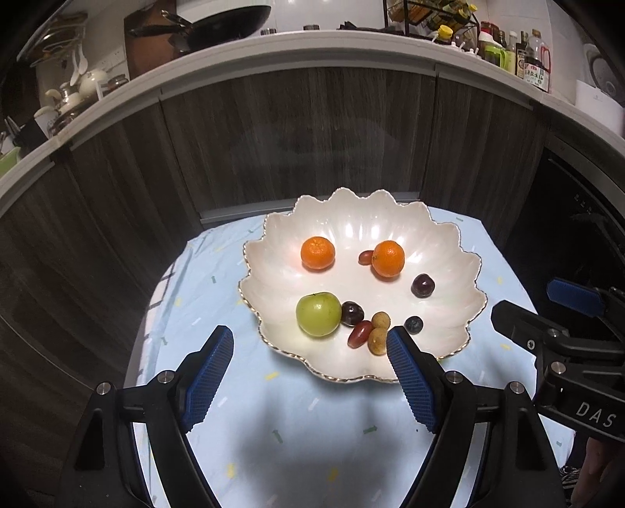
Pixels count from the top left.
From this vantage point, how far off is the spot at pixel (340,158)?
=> 49.1 cm
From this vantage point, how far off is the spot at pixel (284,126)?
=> 43.0 cm
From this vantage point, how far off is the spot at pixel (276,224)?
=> 31.7 cm
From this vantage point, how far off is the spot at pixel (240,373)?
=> 23.5 cm
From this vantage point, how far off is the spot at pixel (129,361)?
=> 62.1 cm
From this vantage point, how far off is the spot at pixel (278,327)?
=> 24.0 cm
